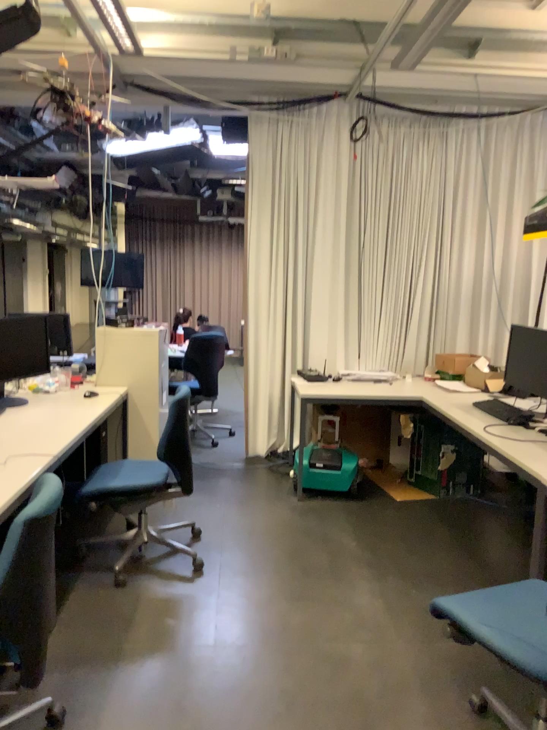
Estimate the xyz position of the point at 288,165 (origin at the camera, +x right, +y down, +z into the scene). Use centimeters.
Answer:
(10, -153, 468)

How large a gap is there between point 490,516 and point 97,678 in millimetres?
2619

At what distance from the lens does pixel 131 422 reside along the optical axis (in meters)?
4.12

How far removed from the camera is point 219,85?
4.29m

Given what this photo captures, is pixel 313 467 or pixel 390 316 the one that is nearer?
pixel 313 467

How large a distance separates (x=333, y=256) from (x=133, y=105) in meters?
1.90

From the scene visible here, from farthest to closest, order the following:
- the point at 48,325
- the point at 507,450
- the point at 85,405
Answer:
the point at 48,325
the point at 85,405
the point at 507,450

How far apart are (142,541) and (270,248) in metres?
2.49

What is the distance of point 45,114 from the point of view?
290 centimetres

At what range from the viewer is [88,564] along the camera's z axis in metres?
3.01

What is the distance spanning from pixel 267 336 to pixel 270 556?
203 cm

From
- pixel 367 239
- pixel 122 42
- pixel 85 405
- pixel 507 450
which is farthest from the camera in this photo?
pixel 367 239

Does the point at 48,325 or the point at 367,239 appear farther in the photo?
the point at 367,239

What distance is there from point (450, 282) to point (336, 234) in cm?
100

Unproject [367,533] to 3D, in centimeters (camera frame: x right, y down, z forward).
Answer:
(55, 100, 355)

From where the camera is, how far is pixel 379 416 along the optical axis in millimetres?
4910

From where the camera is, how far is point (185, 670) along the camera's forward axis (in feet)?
7.41

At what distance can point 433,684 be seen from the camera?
7.26 ft

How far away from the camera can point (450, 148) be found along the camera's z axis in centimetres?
471

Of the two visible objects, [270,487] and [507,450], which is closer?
[507,450]

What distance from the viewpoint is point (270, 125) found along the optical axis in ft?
15.1

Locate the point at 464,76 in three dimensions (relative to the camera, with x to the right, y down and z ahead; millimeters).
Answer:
(1272, -1914, 4043)

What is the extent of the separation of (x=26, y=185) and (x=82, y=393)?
1.37 m
